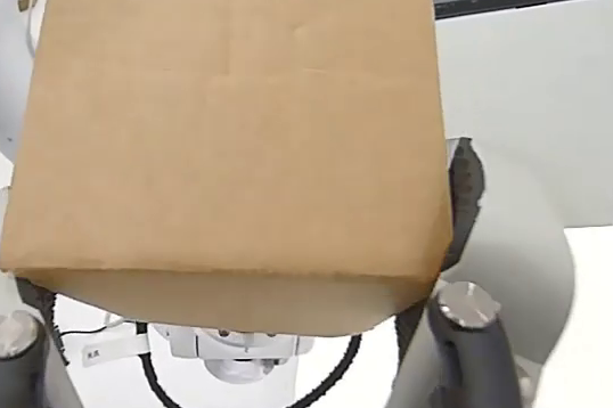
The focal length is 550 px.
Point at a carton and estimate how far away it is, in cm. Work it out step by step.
Location: (234, 115)
Edges: (23, 130), (443, 125)
Apparent size = sqrt((443 - 23)**2 + (130 - 125)**2) = 420 px
Physical size ~ 7.8 cm
Distance from the camera = focal length * physical size / apparent size = 550 * 7.8 / 420 = 10.2 cm
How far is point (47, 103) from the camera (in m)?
0.103
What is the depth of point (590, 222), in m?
1.157
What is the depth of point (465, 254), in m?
0.089
